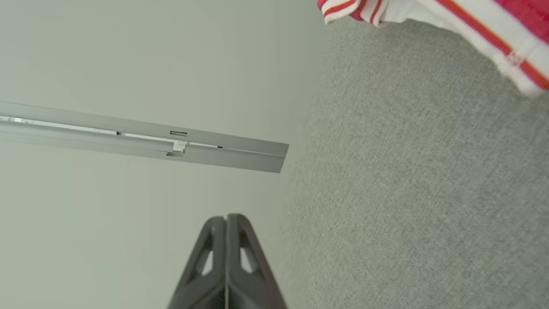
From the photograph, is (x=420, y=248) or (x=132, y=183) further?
(x=132, y=183)

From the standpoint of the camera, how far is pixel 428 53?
0.762ft

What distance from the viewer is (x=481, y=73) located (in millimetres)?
194

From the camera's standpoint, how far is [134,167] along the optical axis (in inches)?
30.82

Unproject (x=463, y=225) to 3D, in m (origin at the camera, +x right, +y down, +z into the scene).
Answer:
(0.087, 0.034, 0.185)

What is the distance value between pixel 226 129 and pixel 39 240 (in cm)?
54.0

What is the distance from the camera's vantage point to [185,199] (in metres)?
0.84

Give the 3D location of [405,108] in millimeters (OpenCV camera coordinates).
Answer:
(78, -27, 243)

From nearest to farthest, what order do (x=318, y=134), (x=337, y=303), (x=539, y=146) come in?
(x=539, y=146), (x=337, y=303), (x=318, y=134)

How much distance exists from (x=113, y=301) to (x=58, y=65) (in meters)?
0.64

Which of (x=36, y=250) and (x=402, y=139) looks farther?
(x=36, y=250)

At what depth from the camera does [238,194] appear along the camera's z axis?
86.3 cm

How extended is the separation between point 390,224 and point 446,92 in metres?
0.08

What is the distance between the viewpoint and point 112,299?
931 mm

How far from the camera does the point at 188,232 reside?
34.39 inches

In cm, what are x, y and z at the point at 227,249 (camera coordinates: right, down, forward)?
(-1.1, 2.3, 8.9)

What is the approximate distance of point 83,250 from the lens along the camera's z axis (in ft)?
2.79

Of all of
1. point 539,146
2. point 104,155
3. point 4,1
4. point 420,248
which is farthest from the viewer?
point 104,155

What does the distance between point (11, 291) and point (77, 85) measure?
619mm

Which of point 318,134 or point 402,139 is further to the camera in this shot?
point 318,134

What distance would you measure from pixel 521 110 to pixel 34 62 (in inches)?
29.54

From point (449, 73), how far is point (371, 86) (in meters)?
0.07

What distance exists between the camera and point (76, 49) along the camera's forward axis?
2.166 ft
